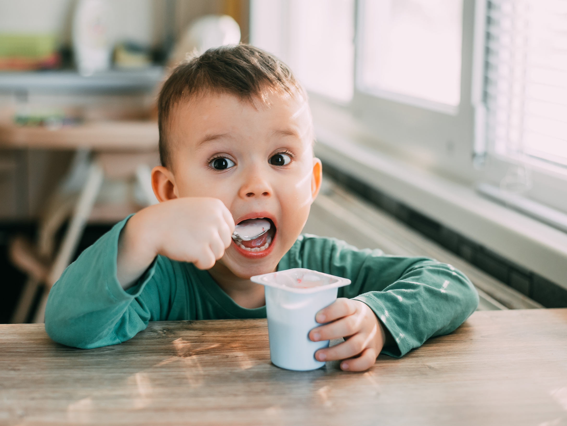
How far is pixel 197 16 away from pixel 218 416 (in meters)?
3.88

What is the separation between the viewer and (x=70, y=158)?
3.65m

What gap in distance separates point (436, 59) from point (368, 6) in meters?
0.51

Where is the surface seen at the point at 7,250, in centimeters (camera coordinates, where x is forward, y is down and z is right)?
(347, 20, -149)

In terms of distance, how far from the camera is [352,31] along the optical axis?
210cm

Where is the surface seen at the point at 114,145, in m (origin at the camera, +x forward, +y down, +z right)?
(2.13, -0.22, -0.56)

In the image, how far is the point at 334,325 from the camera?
60 centimetres

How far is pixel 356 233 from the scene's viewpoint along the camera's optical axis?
145 cm

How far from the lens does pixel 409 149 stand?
5.61 ft

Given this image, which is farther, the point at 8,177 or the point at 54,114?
the point at 8,177

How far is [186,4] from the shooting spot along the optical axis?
13.3ft

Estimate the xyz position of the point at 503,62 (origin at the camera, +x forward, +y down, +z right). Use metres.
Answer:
(1.27, -0.30, 0.43)

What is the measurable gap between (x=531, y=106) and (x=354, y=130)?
1018 mm

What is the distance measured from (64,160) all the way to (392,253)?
2.81 m

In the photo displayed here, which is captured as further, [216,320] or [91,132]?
[91,132]

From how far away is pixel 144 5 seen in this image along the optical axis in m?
3.98

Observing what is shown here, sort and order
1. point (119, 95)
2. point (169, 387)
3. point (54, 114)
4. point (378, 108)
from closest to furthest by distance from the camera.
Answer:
point (169, 387) → point (378, 108) → point (54, 114) → point (119, 95)

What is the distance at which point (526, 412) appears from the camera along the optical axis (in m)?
0.52

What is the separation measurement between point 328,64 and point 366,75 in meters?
0.50

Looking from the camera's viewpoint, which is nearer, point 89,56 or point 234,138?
point 234,138

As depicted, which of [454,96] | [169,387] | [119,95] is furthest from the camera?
[119,95]

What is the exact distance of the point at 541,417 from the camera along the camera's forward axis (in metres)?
0.51

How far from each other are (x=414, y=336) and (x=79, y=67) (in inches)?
134
